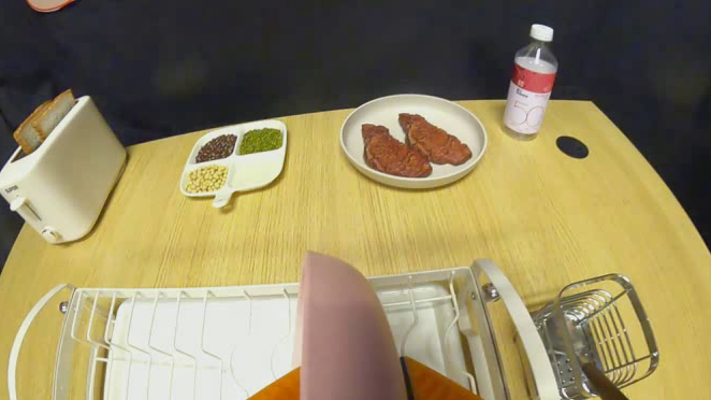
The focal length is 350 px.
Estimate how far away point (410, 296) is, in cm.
30.1
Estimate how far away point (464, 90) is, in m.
0.57
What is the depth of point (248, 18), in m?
0.45
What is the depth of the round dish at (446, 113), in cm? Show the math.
Real span ≈ 19.0 cm
Opposite edges: (341, 136), (485, 147)
Apparent span = √((485 − 341)² + (147 − 136)²) = 144 px
Depth = focal length × real span ÷ apparent span = 350 × 19.0 ÷ 144 = 46.2 cm
